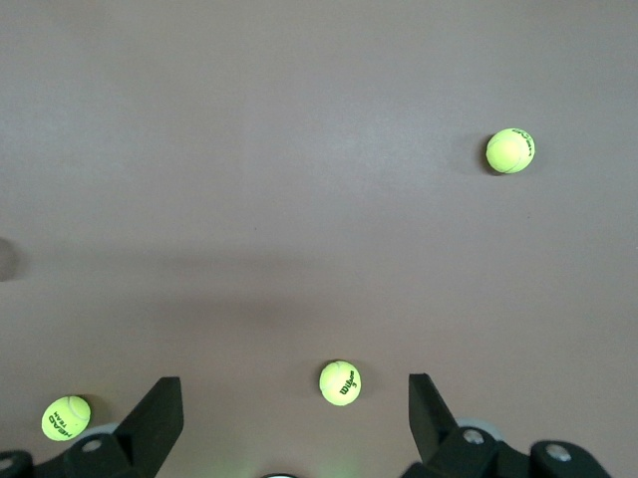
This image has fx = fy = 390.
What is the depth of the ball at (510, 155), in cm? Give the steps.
Actual size ~ 6.4 cm
Edges: (510, 128), (510, 172)
Size in the image = 172 - 128 = 44 px
Distance from the camera = focal length * actual size / size in the image = 390 * 6.4 / 44 = 56.7 cm
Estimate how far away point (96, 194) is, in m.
0.630
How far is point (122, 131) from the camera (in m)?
0.617
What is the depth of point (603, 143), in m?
0.616
